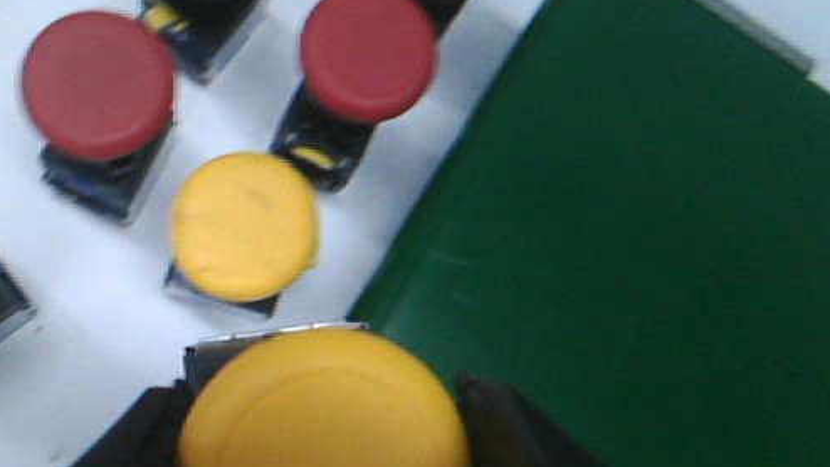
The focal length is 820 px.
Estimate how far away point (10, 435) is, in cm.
26.0
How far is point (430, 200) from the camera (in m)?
0.226
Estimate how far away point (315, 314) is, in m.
0.279
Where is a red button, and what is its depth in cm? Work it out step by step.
Position in the image: (96, 78)
Edges: (22, 85), (173, 85)
Apparent size = 173 - 22 = 151 px
Real size ≈ 3.7 cm
Distance from the camera = focal length × real size / apparent size = 820 × 3.7 / 151 = 20.1 cm
